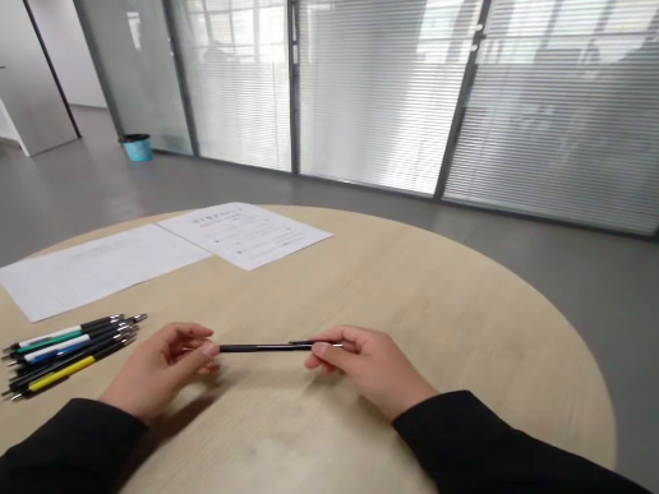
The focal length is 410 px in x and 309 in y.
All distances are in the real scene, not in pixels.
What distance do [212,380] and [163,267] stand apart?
0.975 feet

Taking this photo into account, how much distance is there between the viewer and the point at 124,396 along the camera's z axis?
1.094 ft

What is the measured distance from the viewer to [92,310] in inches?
21.09

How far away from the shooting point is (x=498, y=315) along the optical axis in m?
0.57

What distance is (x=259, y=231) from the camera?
0.78 m

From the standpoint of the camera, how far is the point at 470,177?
2.95 metres

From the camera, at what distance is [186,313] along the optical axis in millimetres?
543

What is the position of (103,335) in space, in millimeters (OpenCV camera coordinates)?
(-285, 147, 479)

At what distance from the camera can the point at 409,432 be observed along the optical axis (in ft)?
1.18

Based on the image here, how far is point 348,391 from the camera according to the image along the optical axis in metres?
0.44

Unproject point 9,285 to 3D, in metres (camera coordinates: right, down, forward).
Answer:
(-0.497, 0.080, 0.576)

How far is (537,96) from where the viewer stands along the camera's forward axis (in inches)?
189.26

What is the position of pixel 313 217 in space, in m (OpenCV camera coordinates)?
(-0.038, -0.082, 0.865)
